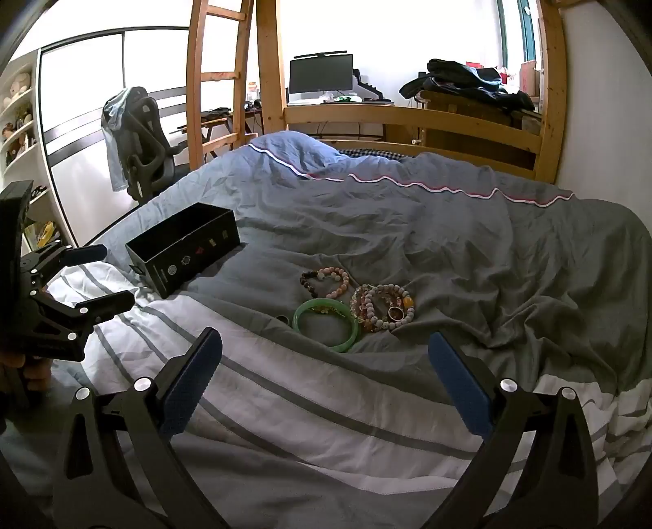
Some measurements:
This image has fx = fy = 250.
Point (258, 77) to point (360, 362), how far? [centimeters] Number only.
248.4
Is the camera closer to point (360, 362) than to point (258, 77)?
yes
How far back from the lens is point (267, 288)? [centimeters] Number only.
32.8
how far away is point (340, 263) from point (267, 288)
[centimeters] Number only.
10.7
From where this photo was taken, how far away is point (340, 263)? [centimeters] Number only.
35.6
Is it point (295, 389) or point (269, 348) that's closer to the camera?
point (295, 389)
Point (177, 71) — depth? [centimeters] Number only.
167.7
